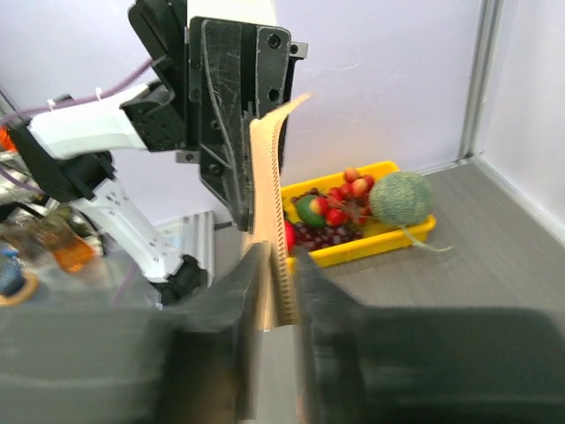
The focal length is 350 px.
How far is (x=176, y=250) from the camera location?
2.092ft

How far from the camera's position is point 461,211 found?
0.785 meters

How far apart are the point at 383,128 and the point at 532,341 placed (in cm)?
90.7

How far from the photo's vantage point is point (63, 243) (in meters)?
0.851

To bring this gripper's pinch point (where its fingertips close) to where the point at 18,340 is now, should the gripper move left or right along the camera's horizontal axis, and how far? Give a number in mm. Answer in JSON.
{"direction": "left", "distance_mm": 22}

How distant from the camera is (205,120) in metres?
0.228

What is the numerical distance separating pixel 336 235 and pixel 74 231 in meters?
0.689

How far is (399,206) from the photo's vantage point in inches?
25.55

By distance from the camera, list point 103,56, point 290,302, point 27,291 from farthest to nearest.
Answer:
1. point 27,291
2. point 103,56
3. point 290,302

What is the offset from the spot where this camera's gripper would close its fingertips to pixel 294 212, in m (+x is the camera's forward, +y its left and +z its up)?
(0.712, -0.029, 0.016)

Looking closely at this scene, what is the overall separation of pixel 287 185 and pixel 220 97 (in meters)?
0.745

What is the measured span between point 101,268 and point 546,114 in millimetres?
1060

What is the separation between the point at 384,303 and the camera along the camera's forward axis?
25.70 inches

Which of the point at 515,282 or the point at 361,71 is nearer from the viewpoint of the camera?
the point at 515,282

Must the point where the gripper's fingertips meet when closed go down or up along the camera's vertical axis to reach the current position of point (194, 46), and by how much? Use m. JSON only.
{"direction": "up", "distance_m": 0.120}

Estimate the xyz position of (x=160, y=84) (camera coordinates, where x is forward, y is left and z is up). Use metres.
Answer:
(0.354, 0.127, 0.131)

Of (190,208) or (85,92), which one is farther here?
(190,208)

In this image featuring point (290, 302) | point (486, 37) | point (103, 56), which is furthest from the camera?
point (486, 37)

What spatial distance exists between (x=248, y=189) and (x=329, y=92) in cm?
67.6

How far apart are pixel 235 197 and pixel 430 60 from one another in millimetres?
770

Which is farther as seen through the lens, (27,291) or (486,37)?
(27,291)

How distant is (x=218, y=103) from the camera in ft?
0.666

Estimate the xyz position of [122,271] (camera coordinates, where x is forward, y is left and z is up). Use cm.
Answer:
(86.0, 40.4, -15.0)

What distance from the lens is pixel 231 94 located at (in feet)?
0.671

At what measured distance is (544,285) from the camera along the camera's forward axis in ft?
2.014

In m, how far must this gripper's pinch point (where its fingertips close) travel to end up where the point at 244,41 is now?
0.139

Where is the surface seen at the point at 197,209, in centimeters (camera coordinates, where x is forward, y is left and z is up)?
(96.1, 24.0, 0.5)
